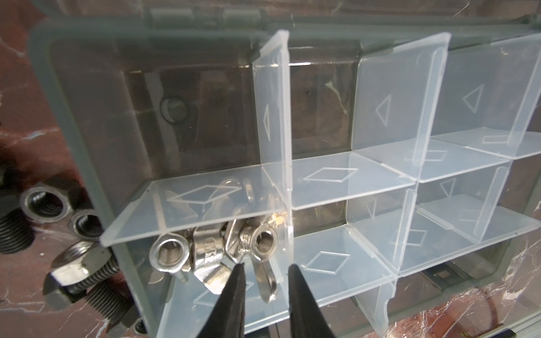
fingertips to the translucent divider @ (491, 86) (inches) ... 6.8
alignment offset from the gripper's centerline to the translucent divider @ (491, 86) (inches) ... right by 5.6; up by 3.0
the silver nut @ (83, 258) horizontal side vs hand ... left
